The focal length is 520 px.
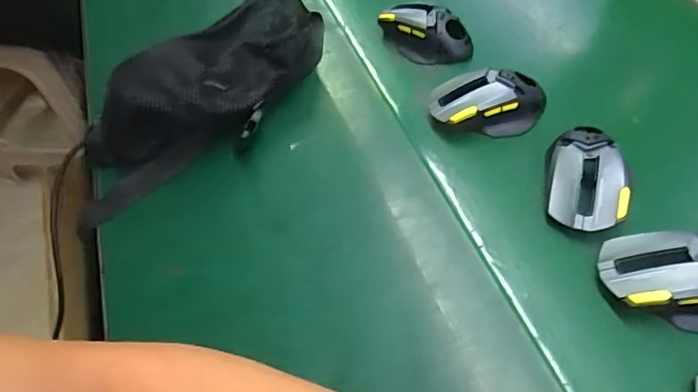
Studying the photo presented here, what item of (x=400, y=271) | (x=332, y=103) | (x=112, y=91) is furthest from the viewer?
(x=332, y=103)

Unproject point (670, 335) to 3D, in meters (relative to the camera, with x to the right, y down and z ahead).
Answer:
(0.238, 0.103, 0.379)

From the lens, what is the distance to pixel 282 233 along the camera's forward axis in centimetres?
45.4

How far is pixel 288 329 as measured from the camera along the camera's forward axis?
1.318 feet

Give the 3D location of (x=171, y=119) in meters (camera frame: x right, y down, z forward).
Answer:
(-0.166, -0.072, 0.494)

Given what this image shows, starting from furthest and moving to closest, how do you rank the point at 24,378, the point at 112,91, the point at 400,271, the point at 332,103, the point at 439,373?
1. the point at 332,103
2. the point at 112,91
3. the point at 400,271
4. the point at 439,373
5. the point at 24,378

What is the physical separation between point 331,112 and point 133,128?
0.19 m

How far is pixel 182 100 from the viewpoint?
47.5 cm

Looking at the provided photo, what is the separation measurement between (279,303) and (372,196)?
12.3 cm

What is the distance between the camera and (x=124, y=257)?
0.47 metres

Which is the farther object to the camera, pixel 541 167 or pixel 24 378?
pixel 541 167

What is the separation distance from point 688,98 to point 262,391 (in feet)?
2.98

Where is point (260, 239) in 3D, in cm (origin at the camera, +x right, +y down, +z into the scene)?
(-7.6, 3.7, 45.6)

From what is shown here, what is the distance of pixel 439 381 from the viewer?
36.6 cm

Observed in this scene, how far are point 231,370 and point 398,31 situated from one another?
405mm

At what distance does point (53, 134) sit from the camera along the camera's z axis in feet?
5.36

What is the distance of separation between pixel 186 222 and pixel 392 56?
293mm

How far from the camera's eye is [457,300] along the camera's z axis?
406 mm

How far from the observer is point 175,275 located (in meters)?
0.45

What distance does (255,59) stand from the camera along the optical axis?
51.8 centimetres

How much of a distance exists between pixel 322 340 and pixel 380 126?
0.22 m

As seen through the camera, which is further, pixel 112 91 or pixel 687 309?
pixel 112 91
